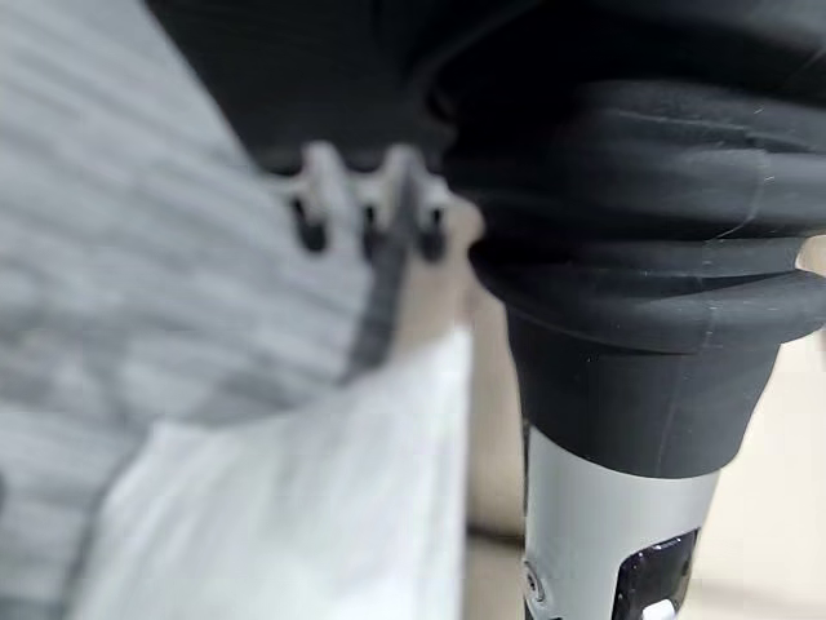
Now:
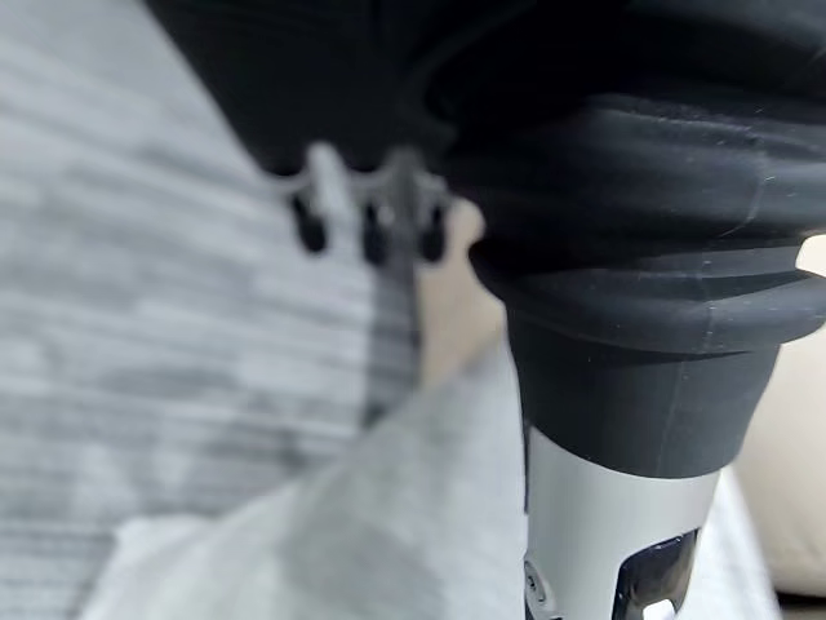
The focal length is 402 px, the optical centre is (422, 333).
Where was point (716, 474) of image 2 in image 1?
on the gripper
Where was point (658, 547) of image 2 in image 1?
on the gripper
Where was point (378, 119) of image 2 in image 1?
on the gripper
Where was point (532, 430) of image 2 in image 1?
on the gripper
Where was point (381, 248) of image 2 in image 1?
on the gripper
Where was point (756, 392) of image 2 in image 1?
on the gripper
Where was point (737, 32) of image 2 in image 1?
on the gripper
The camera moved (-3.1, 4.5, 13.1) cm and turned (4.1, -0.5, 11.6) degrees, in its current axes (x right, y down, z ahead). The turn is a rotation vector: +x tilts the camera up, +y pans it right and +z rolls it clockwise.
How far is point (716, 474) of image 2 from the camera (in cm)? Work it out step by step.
In image 1: it moves with the camera, so can't triangulate
Depth by eye: about 9.1 cm
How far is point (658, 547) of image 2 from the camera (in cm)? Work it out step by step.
In image 1: it moves with the camera, so can't triangulate
Depth by eye: about 8.6 cm
